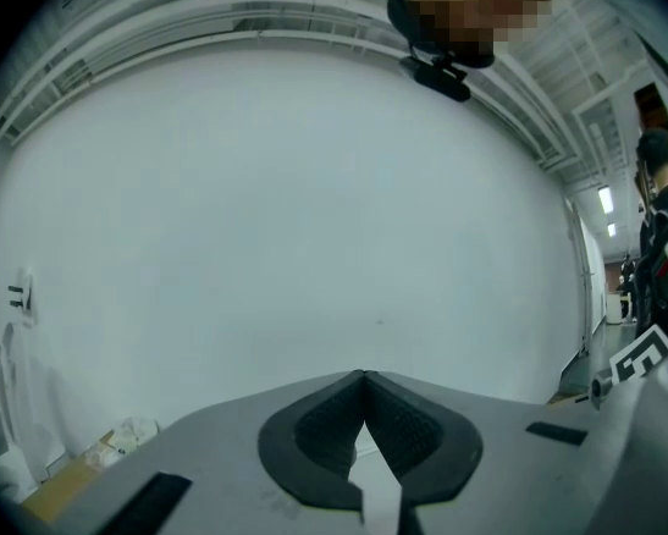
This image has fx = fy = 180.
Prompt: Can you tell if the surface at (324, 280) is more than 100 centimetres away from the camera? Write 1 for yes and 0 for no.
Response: 0

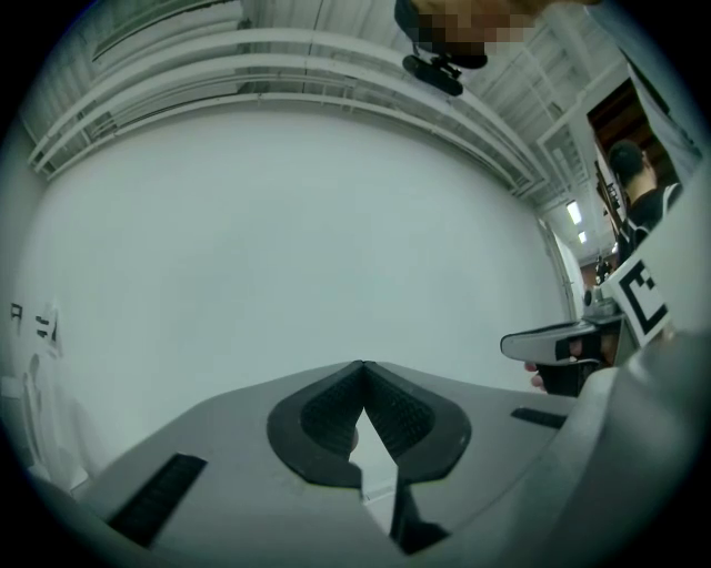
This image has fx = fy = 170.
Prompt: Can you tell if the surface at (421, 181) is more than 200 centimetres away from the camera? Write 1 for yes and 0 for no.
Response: 0

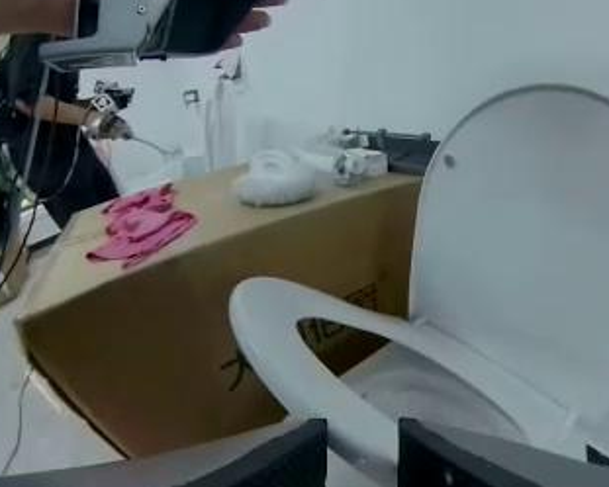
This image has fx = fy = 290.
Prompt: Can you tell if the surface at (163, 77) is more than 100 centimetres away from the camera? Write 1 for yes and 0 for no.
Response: 1

